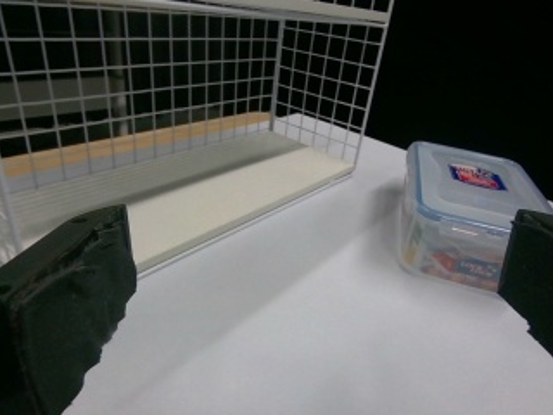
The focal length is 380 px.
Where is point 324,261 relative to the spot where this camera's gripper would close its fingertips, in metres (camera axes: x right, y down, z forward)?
(0.031, 0.041, 0.220)

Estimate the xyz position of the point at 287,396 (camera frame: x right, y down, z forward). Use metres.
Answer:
(0.007, 0.110, 0.216)

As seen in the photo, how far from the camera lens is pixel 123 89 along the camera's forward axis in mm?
461

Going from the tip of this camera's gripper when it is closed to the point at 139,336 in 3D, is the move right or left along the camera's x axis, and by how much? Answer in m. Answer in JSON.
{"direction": "left", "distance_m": 0.099}

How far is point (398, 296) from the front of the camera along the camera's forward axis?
0.999 feet

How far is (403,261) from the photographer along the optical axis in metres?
0.334

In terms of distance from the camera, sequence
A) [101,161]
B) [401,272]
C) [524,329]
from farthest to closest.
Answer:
1. [101,161]
2. [401,272]
3. [524,329]

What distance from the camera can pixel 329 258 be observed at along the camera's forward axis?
0.340m

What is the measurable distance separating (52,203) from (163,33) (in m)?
0.272

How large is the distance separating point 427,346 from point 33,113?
0.432 meters

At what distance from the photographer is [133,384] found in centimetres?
21.2

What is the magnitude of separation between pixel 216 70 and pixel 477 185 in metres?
0.412

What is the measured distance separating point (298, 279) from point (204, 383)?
11.7cm

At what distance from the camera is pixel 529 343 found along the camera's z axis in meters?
0.274

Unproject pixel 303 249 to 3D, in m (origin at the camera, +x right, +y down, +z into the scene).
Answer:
(0.025, 0.039, 0.348)

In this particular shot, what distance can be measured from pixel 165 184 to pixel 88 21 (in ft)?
0.665

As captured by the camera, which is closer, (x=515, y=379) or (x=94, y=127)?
(x=515, y=379)

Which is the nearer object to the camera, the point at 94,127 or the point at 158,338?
the point at 158,338

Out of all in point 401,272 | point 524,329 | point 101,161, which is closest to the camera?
point 524,329

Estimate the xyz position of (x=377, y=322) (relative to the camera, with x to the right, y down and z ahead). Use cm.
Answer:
(7.5, 8.5, 27.6)

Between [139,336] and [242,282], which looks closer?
[139,336]

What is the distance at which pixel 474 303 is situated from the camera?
306 mm

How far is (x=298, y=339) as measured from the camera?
0.254m

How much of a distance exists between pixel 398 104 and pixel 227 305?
2.116 ft

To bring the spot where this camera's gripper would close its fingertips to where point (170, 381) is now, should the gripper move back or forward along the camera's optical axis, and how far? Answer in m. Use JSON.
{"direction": "forward", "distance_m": 0.103}

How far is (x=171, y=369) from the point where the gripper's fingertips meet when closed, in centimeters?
16.0

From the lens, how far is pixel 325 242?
362 millimetres
